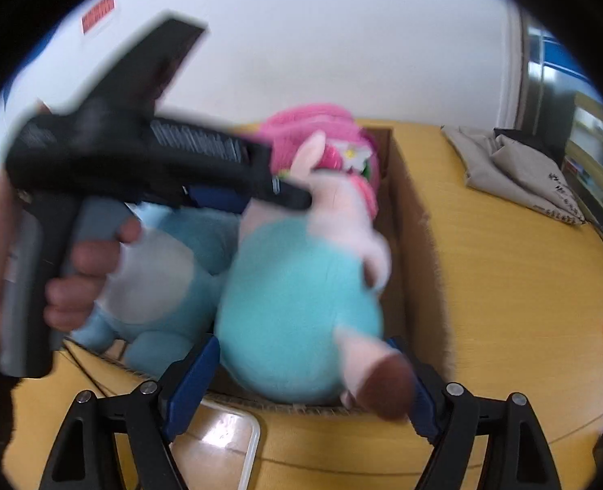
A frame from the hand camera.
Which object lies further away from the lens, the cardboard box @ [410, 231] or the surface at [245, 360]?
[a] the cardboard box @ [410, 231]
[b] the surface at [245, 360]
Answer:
a
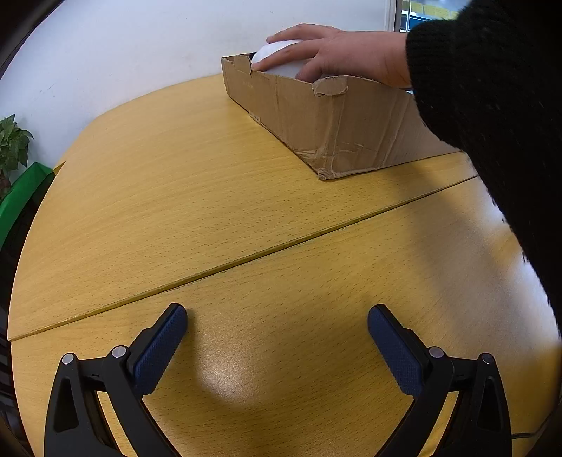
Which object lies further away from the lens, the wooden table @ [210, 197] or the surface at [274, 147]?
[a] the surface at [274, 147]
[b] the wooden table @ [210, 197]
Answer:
a
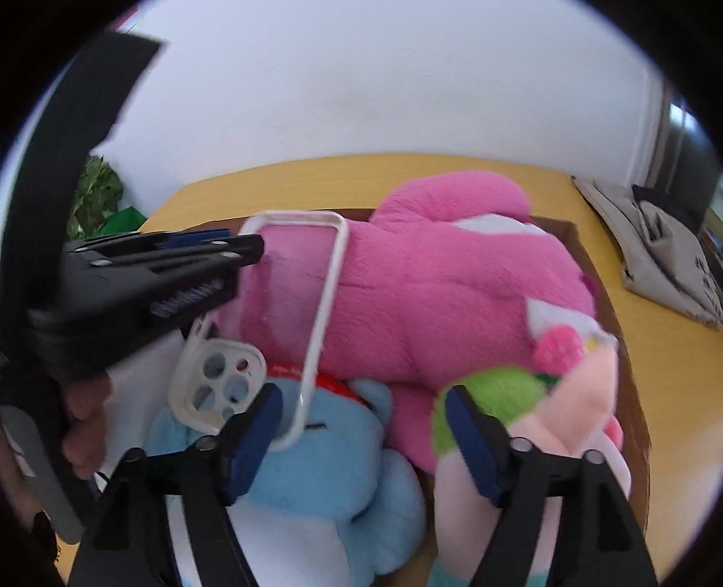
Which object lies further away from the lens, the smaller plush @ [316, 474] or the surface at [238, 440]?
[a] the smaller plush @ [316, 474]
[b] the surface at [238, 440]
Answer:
a
